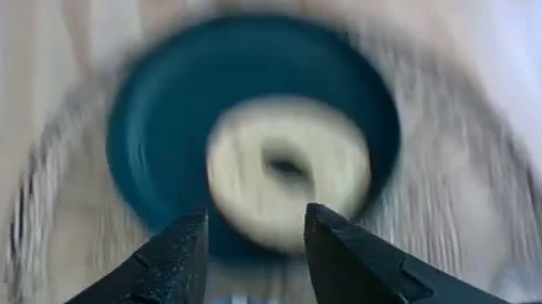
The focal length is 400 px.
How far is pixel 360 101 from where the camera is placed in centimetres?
29.4

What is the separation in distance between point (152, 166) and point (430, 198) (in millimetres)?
193

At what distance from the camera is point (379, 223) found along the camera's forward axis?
0.929 ft

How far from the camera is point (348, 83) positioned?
29.8 cm

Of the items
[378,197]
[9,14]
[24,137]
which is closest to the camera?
[378,197]

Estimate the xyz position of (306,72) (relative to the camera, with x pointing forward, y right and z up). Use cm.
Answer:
(30.3, 2.5, 5.9)

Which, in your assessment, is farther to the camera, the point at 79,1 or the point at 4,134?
the point at 79,1

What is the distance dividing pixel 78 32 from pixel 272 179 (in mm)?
212

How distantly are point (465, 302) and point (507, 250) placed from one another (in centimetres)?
25.6

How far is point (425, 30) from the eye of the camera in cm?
34.5

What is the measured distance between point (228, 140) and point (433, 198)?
0.148 m

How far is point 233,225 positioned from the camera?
0.845ft

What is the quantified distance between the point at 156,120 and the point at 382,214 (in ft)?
0.560

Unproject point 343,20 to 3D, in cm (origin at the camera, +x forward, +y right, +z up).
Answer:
(34.3, 5.9, 10.9)

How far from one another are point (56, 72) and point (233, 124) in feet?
0.529

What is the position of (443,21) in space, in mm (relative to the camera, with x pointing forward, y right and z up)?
(349, 141, 107)

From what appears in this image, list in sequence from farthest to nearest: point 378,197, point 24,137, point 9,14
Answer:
point 9,14
point 24,137
point 378,197

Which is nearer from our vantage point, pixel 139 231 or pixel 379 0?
pixel 139 231

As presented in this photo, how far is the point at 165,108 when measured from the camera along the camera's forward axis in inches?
11.28

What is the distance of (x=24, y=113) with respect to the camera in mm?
299

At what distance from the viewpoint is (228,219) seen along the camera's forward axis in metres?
0.258

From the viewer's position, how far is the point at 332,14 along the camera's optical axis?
34.5cm

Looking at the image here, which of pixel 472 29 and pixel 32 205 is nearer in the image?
pixel 32 205
